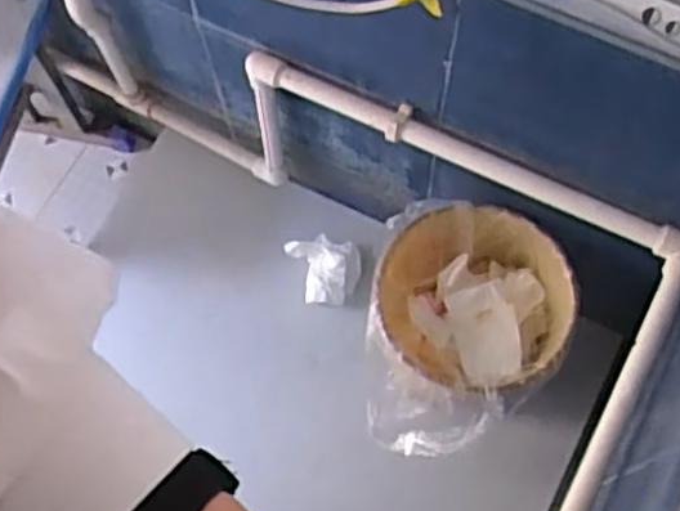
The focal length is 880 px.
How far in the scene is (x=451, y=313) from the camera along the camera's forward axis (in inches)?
44.76

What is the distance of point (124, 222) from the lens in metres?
1.430

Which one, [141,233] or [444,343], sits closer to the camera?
[444,343]

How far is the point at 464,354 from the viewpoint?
114.7 centimetres

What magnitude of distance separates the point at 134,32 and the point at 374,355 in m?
0.540

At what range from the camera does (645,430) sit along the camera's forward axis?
0.870 metres

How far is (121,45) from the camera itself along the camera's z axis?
122.3 centimetres

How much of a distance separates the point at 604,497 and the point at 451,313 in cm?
35.2

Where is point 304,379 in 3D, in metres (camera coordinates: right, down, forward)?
(-0.054, 0.187, 1.326)

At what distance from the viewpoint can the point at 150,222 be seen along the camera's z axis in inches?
55.72

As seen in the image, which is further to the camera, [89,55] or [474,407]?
[89,55]

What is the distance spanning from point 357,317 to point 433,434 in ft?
0.876

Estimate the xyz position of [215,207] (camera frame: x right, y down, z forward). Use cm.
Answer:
(-19.5, -7.5, 137.3)

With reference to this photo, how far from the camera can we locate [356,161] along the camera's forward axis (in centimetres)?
120.9

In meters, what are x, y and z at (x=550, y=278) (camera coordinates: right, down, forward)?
(0.260, 0.029, 1.091)

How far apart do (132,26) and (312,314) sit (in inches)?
19.00

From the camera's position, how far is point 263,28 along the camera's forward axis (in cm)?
102.1

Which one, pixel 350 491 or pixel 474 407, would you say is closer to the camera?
pixel 474 407

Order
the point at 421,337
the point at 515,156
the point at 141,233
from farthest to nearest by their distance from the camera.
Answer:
the point at 141,233
the point at 421,337
the point at 515,156

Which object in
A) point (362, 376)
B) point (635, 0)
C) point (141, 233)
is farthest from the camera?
point (141, 233)

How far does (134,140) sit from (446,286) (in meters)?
0.813

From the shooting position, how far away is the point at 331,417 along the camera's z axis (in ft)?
4.316
